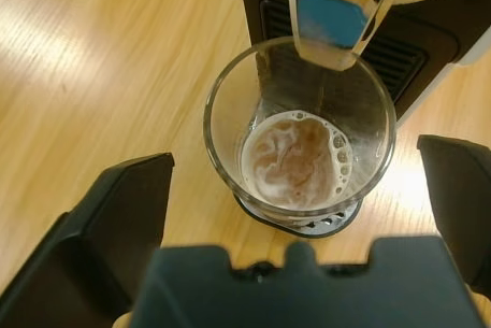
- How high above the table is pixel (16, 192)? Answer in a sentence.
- Measured up from the table, pixel (16, 192) is at 0.0 centimetres.
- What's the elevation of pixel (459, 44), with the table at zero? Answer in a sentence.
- Measured up from the table, pixel (459, 44) is at 12.3 centimetres.
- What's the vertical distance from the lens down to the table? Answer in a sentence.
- The camera is 21.7 centimetres above the table.
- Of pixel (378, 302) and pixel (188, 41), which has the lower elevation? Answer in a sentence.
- Of pixel (378, 302) and pixel (188, 41), pixel (188, 41) is lower.
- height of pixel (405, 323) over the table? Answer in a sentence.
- Pixel (405, 323) is 16.9 centimetres above the table.
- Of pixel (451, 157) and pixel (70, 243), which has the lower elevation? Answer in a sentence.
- Of pixel (451, 157) and pixel (70, 243), pixel (451, 157) is lower.
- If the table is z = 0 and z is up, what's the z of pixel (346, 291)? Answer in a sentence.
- Relative to the table, the height of pixel (346, 291) is 16.6 centimetres.
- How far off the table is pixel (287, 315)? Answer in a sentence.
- Measured up from the table, pixel (287, 315) is at 16.7 centimetres.
